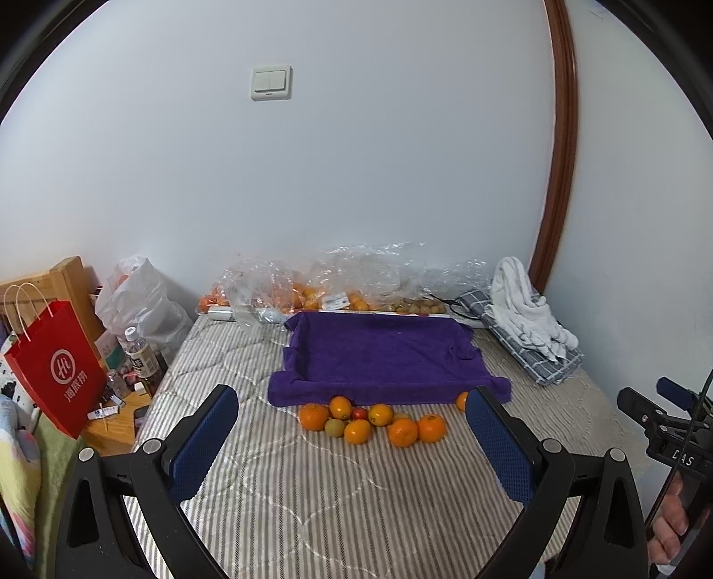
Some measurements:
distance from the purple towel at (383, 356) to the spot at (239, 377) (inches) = 10.2
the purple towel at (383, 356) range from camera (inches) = 19.6
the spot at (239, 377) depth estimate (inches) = 16.6
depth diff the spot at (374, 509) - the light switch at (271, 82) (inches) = -7.0
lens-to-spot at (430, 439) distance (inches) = 12.8
